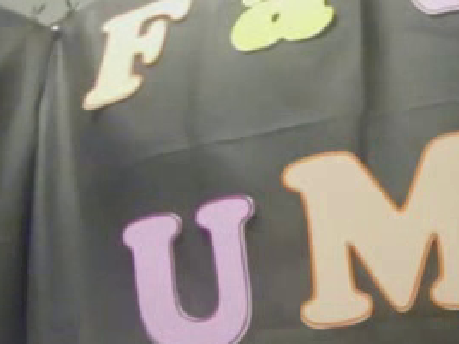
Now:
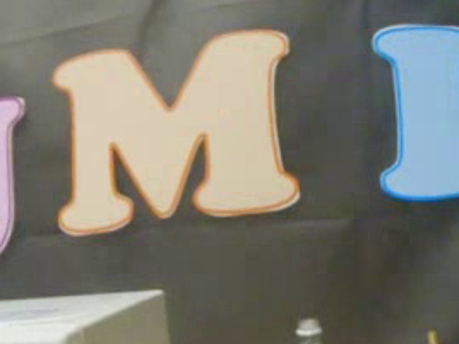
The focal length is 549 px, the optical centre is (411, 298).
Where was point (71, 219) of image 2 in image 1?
[313, 314]
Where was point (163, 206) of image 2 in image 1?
[402, 301]
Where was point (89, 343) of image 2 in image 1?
out of view
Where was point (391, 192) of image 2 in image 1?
out of view
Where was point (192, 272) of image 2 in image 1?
out of view
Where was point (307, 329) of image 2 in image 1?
out of view
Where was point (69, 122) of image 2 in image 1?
[304, 222]
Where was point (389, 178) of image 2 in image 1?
out of view
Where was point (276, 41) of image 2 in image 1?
out of view
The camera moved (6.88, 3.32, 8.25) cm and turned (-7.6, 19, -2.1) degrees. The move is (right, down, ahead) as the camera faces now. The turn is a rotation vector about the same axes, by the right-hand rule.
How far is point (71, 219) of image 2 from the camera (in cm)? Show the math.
In image 1: (313, 314)
Lens distortion: too large to triangulate
Estimated depth ≈ 70.4 cm
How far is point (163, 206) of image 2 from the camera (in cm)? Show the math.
In image 1: (402, 301)
Lens distortion: too large to triangulate
Estimated depth ≈ 73.7 cm
